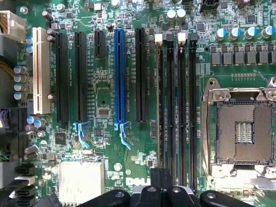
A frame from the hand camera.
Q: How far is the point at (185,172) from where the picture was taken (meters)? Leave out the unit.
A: 0.189
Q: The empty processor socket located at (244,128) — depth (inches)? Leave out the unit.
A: 7.1
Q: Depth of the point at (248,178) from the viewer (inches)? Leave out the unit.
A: 6.9
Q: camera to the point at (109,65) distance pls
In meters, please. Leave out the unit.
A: 0.200
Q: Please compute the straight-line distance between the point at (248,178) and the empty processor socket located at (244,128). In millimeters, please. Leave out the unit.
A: 46
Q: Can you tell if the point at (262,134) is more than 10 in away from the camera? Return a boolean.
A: False
